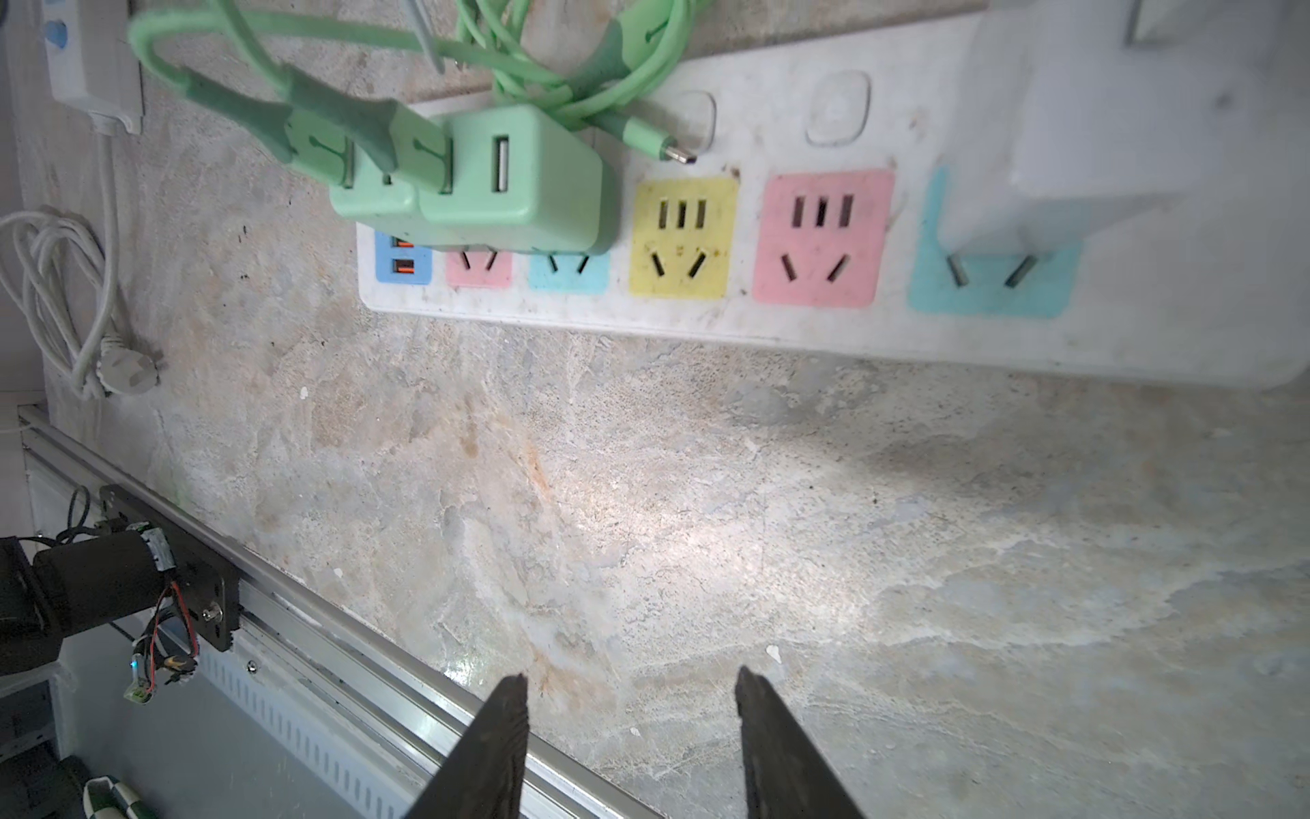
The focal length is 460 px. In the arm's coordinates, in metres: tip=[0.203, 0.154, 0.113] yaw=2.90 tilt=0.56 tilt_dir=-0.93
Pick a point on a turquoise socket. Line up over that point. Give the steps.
Turquoise socket: at (994, 291)
Spot straight below the gripper: (735, 542)
Offset right in the picture ≈ 0.071 m
Offset up in the picture ≈ 0.082 m
Picture right, in the arm's axes = (cos(yaw), sin(yaw)) = (cos(2.90), sin(2.90)) = (-0.971, 0.239)
Picture up, in the arm's axes = (-sin(yaw), cos(yaw)) = (-0.239, -0.971)
Move = offset right × picture right + offset up × picture up = 0.071 × (-0.971, 0.239) + 0.082 × (-0.239, -0.971) = (-0.089, -0.063) m
Target = tip + move = (0.203, 0.154) + (-0.089, -0.063) = (0.114, 0.091) m
Distance to move = √((-0.089)² + (-0.063)²) = 0.109 m
Lined up already (within 0.02 m)? 0.109 ≥ 0.02, so no
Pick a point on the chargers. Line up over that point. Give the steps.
Chargers: at (496, 185)
Spot straight below the gripper: (735, 542)
Offset right in the picture ≈ -0.046 m
Offset up in the picture ≈ 0.108 m
Picture right, in the arm's axes = (cos(yaw), sin(yaw)) = (cos(2.90), sin(2.90)) = (-0.971, 0.239)
Picture up, in the arm's axes = (-sin(yaw), cos(yaw)) = (-0.239, -0.971)
Move = offset right × picture right + offset up × picture up = -0.046 × (-0.971, 0.239) + 0.108 × (-0.239, -0.971) = (0.019, -0.116) m
Target = tip + move = (0.203, 0.154) + (0.019, -0.116) = (0.222, 0.038) m
Distance to move = √(0.019² + (-0.116)²) = 0.118 m
Lined up already (within 0.02 m)? 0.118 ≥ 0.02, so no
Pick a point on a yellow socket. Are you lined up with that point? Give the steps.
Yellow socket: at (683, 237)
Spot straight below the gripper: (735, 542)
Offset right in the picture ≈ -0.011 m
Offset up in the picture ≈ 0.104 m
Picture right, in the arm's axes = (cos(yaw), sin(yaw)) = (cos(2.90), sin(2.90)) = (-0.971, 0.239)
Picture up, in the arm's axes = (-sin(yaw), cos(yaw)) = (-0.239, -0.971)
Move = offset right × picture right + offset up × picture up = -0.011 × (-0.971, 0.239) + 0.104 × (-0.239, -0.971) = (-0.014, -0.104) m
Target = tip + move = (0.203, 0.154) + (-0.014, -0.104) = (0.189, 0.050) m
Distance to move = √((-0.014)² + (-0.104)²) = 0.105 m
Lined up (within 0.02 m)? 0.105 ≥ 0.02, so no
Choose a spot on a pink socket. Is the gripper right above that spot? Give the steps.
Pink socket: at (823, 237)
Spot straight below the gripper: (735, 542)
Offset right in the picture ≈ 0.030 m
Offset up in the picture ≈ 0.100 m
Picture right, in the arm's axes = (cos(yaw), sin(yaw)) = (cos(2.90), sin(2.90)) = (-0.971, 0.239)
Picture up, in the arm's axes = (-sin(yaw), cos(yaw)) = (-0.239, -0.971)
Move = offset right × picture right + offset up × picture up = 0.030 × (-0.971, 0.239) + 0.100 × (-0.239, -0.971) = (-0.053, -0.090) m
Target = tip + move = (0.203, 0.154) + (-0.053, -0.090) = (0.150, 0.064) m
Distance to move = √((-0.053)² + (-0.090)²) = 0.104 m
Lined up (within 0.02 m)? 0.104 ≥ 0.02, so no
